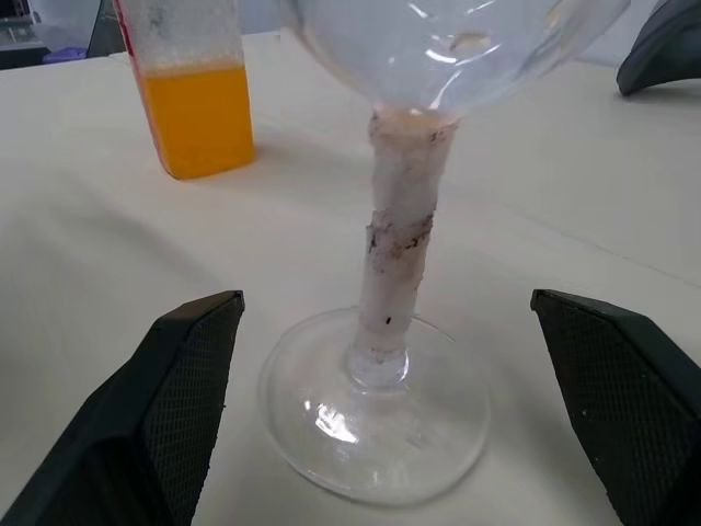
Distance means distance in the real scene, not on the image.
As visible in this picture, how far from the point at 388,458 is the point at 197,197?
188 millimetres

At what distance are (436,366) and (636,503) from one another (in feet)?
0.25

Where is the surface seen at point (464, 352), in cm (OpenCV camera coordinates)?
(3.9, 2.9, 14.3)

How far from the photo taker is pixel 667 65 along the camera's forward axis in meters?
0.38

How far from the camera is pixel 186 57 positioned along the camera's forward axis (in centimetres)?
22.8

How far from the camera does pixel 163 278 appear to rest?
0.606 feet

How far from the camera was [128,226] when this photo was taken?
0.22 m

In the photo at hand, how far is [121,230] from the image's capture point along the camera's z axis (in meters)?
0.22

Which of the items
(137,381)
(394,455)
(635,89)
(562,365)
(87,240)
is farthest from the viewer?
(635,89)

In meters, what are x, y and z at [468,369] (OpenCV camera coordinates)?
(0.039, 0.034, 0.138)

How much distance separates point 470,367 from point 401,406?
0.03 m

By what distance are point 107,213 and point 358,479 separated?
0.20 m

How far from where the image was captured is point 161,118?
235 millimetres

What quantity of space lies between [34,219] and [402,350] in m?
0.21

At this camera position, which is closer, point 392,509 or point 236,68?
point 392,509

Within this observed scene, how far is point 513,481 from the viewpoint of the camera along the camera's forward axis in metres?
0.11

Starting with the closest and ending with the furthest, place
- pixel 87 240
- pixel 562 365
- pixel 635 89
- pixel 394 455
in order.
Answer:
1. pixel 562 365
2. pixel 394 455
3. pixel 87 240
4. pixel 635 89

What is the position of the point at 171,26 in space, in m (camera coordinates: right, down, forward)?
(-0.090, -0.121, 0.218)

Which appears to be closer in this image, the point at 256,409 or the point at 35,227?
the point at 256,409

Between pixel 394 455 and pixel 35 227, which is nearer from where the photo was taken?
pixel 394 455

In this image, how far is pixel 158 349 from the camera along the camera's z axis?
6.8cm

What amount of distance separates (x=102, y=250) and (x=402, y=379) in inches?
6.12

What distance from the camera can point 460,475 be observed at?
0.11 meters
